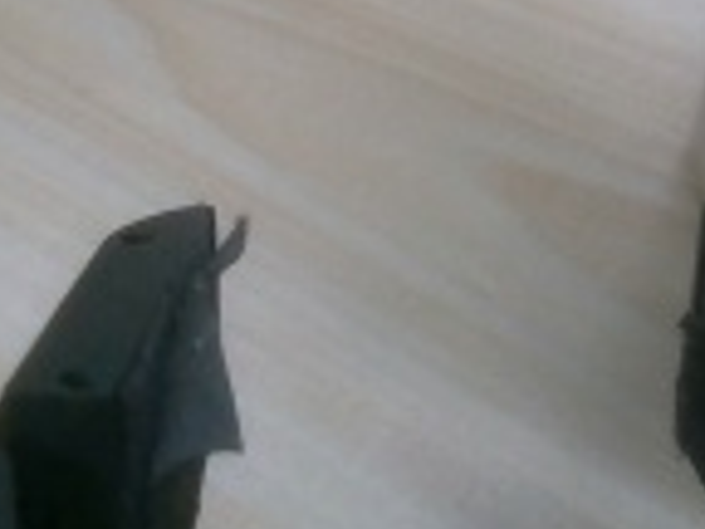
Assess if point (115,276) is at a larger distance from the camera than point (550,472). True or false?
False.
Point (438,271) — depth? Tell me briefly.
Point (438,271) appears at a camera distance of 161 mm.
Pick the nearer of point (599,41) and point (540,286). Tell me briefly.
In the comparison between point (599,41) and point (540,286), the closer to the camera is point (540,286).
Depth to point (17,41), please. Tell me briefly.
The range from the camera to point (17,41) is 190 mm.
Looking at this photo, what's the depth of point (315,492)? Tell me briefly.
From the lens, point (315,492) is about 145 mm away.
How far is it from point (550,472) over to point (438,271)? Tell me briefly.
Measured point to point, point (550,472) and point (438,271) are 34 mm apart.
